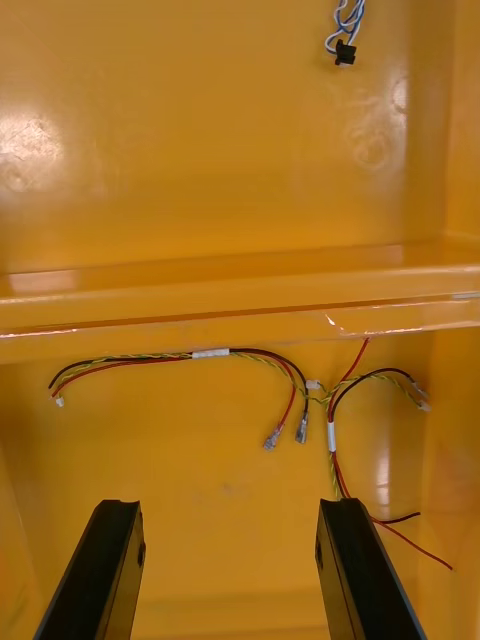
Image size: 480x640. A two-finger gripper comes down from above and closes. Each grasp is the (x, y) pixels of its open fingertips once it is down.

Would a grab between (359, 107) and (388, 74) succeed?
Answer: No

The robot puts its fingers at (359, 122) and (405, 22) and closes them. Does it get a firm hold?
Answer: No

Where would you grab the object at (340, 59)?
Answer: [[320, 81], [360, 37]]

